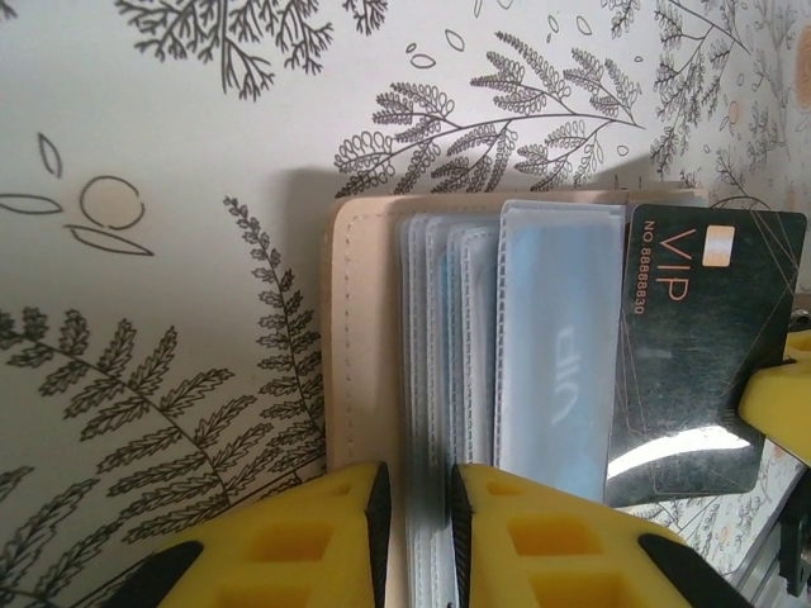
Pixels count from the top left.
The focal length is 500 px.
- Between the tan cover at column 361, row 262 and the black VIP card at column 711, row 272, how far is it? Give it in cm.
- 10.1 cm
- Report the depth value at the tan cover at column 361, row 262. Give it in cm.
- 8.7 cm
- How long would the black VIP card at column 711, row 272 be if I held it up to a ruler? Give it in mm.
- 84 mm
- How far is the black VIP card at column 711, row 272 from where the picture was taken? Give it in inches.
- 5.2 in
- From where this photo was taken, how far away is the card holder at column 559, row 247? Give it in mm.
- 102 mm
